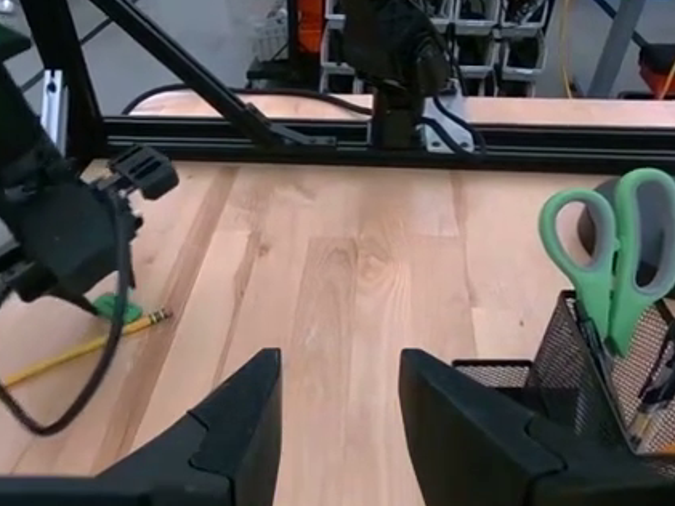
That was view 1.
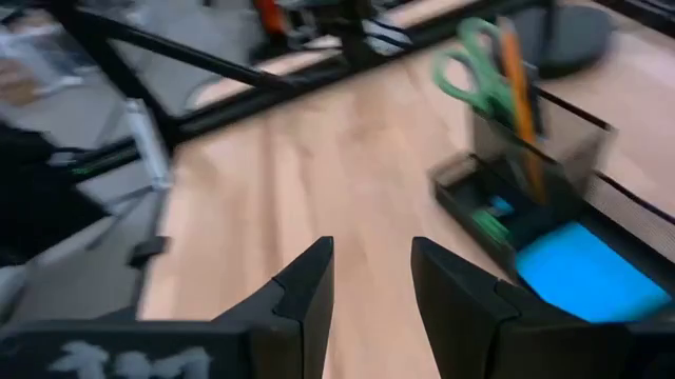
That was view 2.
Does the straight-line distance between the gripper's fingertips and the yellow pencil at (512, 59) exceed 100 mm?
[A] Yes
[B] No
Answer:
[A]
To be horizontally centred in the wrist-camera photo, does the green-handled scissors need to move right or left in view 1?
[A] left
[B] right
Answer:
[A]
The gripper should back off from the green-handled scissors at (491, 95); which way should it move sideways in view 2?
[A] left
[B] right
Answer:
[A]
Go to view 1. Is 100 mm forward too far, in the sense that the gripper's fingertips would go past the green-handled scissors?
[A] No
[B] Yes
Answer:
[A]
